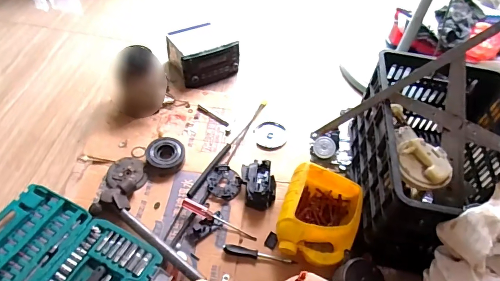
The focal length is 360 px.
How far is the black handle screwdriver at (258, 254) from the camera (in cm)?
83.6
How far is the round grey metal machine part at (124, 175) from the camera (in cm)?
94.8
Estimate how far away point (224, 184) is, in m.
0.95
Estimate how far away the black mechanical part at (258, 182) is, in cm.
94.2
